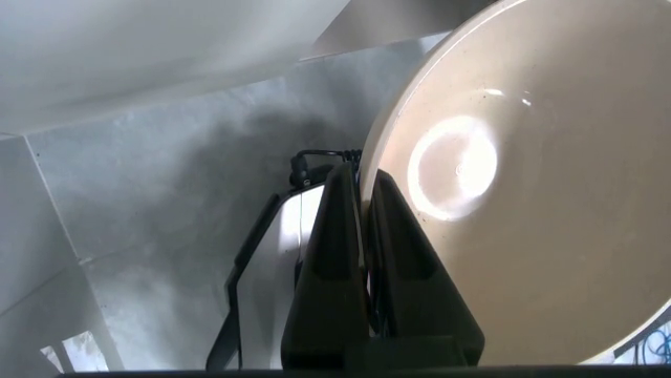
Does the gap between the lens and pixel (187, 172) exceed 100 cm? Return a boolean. False
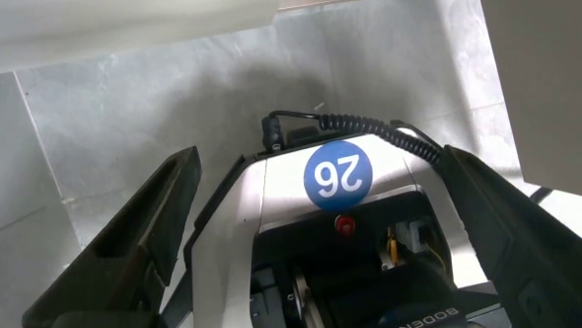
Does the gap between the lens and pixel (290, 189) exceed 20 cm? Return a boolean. True
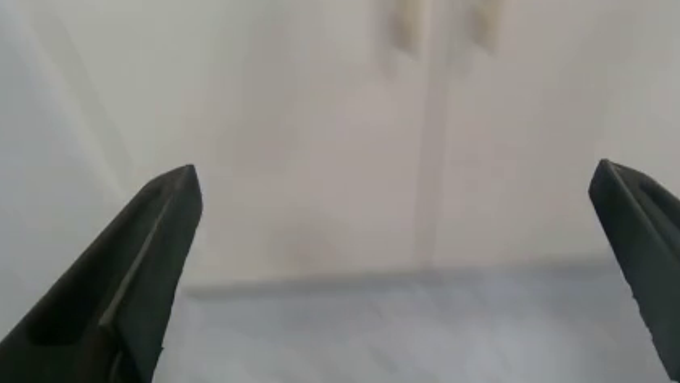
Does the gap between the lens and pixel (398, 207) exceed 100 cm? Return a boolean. False
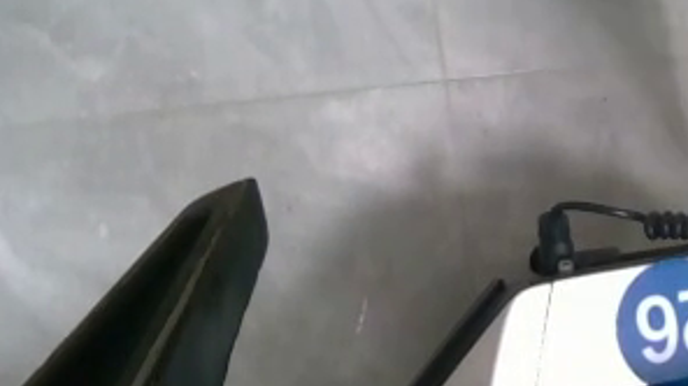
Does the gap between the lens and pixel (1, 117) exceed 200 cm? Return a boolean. False
